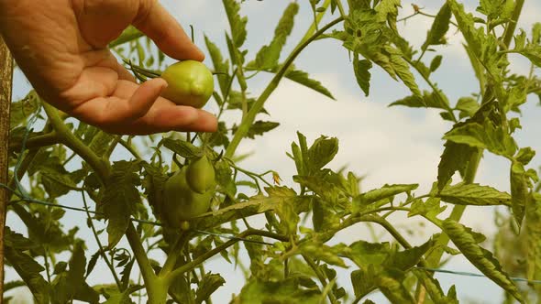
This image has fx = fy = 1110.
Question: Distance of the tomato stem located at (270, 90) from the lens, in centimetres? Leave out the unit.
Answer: 87.5

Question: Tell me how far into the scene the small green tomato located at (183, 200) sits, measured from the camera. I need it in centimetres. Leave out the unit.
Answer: 82.7

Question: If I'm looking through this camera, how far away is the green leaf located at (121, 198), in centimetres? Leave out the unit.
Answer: 83.5

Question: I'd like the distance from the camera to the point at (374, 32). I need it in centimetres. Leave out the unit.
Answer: 76.3

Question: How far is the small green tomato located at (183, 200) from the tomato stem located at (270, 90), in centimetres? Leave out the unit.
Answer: 11.7

